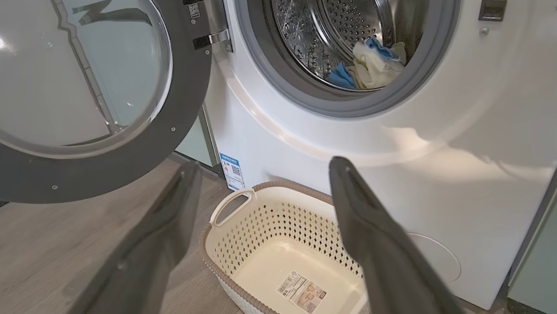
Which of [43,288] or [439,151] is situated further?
[43,288]

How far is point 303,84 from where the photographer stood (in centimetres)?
53.5

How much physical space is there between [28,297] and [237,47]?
2.342 feet

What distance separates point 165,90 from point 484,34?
44.0cm

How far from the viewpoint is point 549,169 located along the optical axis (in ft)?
1.115

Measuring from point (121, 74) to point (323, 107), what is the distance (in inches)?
12.60

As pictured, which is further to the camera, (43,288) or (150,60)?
(43,288)

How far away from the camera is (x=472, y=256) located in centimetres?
47.1

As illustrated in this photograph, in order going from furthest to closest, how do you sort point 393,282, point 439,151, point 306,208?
point 306,208
point 439,151
point 393,282

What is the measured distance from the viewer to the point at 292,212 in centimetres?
66.0

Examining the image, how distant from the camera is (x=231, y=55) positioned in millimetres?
566

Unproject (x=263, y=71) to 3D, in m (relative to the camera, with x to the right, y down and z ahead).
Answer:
(-0.027, -0.150, 0.538)

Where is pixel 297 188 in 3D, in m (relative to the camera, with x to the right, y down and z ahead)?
(0.036, 0.061, 0.628)

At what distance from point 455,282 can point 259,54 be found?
49.0cm

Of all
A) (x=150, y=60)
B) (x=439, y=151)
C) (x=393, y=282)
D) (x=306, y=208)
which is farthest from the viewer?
(x=306, y=208)

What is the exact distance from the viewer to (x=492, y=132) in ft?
1.159

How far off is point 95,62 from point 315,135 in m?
0.364

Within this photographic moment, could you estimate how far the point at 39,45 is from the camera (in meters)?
0.378

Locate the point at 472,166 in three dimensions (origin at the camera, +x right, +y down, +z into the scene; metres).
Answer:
(0.236, 0.011, 0.391)

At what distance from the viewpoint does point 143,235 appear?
0.244 feet

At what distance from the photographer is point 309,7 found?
72.6 cm

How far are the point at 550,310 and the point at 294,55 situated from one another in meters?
0.540

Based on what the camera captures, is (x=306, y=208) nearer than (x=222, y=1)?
No
